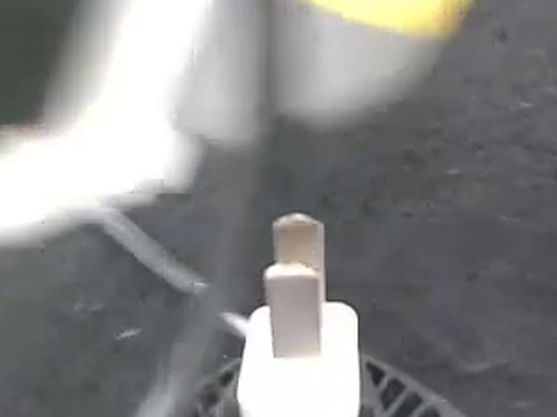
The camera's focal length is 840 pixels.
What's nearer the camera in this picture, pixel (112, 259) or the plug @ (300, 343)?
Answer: the plug @ (300, 343)
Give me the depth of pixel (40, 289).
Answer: 7.3 inches
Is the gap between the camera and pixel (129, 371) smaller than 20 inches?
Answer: yes
